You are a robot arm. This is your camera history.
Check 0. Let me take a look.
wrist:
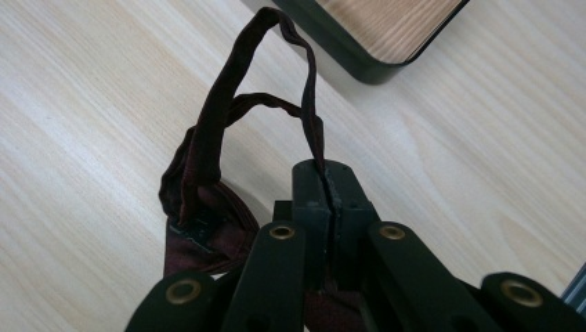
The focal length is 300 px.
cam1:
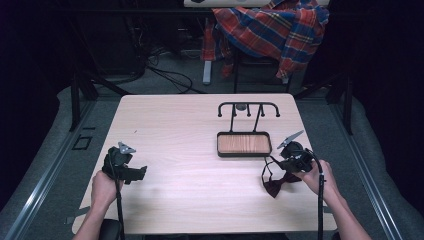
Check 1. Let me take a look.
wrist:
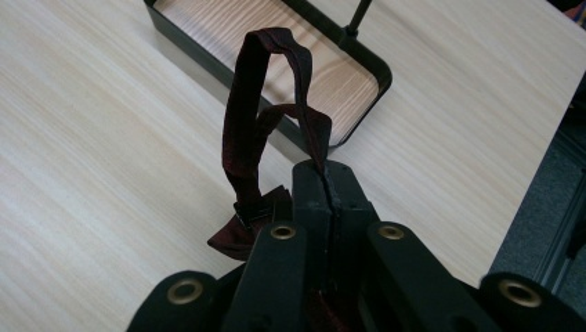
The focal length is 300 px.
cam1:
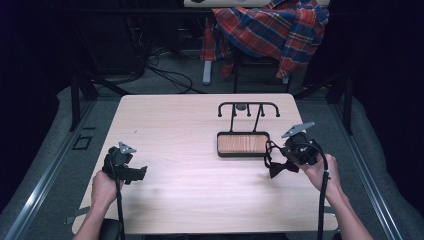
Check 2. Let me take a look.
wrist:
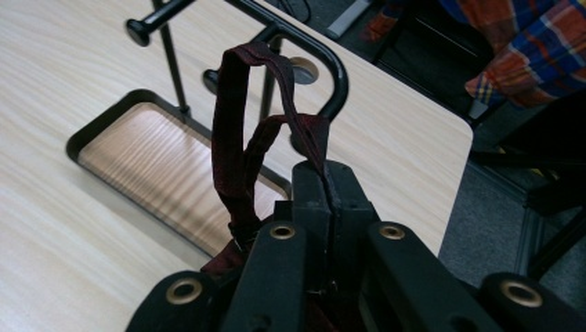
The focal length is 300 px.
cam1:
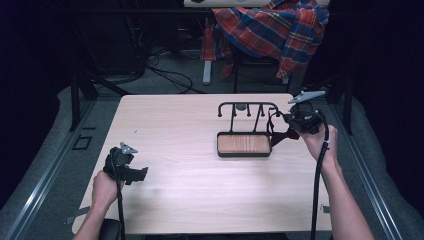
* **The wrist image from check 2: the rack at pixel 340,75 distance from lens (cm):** 14.4
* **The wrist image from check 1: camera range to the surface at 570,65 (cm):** 33.6
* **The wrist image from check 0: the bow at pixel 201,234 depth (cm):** 16.6
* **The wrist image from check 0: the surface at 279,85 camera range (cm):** 18.2
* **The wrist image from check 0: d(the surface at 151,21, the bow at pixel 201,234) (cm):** 13.0
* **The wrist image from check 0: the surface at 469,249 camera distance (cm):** 18.2
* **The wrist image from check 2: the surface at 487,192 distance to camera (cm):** 121.5
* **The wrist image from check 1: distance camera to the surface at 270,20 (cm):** 27.1
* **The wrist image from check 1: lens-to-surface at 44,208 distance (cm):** 20.8
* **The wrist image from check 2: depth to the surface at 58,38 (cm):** 35.0
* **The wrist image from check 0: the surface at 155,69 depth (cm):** 17.7
